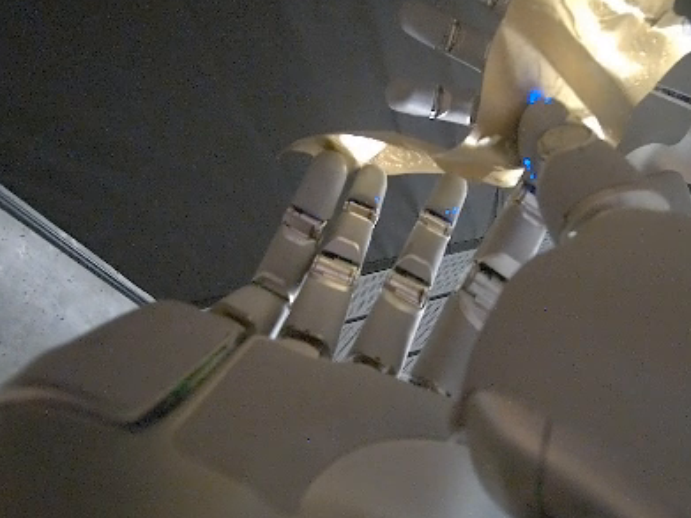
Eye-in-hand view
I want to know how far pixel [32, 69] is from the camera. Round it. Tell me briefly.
The z-distance from the camera to pixel [32, 69] is 54 cm.
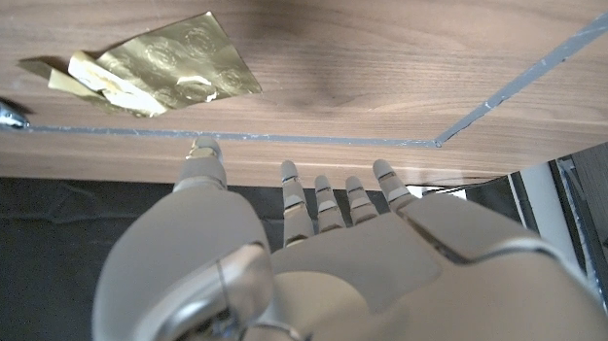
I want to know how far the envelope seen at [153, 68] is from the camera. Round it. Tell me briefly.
The z-distance from the camera to the envelope seen at [153, 68] is 20 cm.
